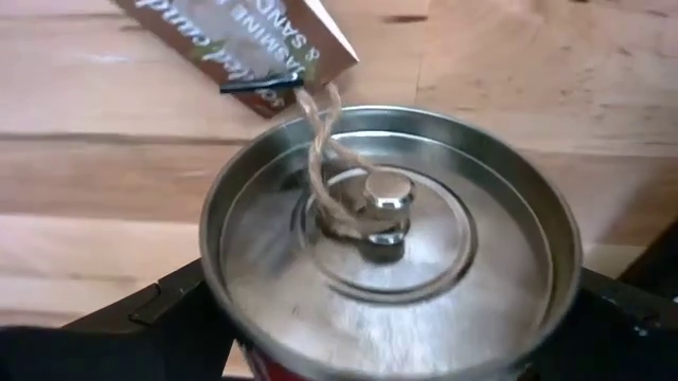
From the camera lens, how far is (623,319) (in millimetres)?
62

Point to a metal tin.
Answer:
(391,243)

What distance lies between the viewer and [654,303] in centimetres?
6.3

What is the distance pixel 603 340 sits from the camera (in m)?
0.066

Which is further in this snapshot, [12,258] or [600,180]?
[12,258]

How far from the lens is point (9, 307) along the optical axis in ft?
0.448

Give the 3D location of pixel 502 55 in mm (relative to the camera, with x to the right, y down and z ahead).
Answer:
(35, -31, 77)

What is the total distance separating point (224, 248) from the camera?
0.267 ft

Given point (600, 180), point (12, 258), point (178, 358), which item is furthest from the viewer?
point (12, 258)

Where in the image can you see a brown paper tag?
[249, 43]

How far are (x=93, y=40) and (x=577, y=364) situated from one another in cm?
13.0

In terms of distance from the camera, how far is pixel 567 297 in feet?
0.235

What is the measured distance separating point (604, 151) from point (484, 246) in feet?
0.142

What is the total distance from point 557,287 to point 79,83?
0.405 ft

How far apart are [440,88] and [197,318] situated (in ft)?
0.246

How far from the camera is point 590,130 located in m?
0.087

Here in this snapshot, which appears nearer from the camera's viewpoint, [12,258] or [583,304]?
[583,304]

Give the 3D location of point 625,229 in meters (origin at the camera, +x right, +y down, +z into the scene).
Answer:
(0.089, 0.012, 0.107)

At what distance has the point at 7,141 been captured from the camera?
0.092 metres
